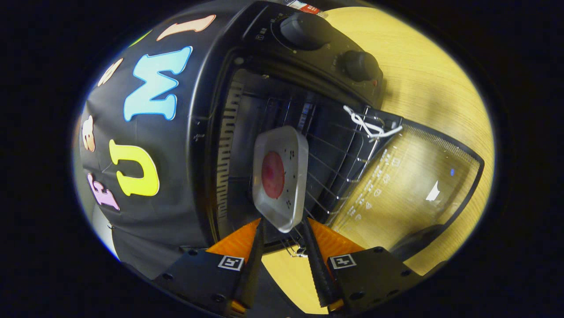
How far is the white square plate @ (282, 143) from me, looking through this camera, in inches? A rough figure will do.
8 inches

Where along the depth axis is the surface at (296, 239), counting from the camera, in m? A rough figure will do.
0.20 metres

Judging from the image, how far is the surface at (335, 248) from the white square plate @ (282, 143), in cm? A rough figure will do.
16 centimetres

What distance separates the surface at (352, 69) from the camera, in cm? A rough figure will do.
9 centimetres

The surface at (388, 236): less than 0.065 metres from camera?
no

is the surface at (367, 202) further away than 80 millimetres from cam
yes

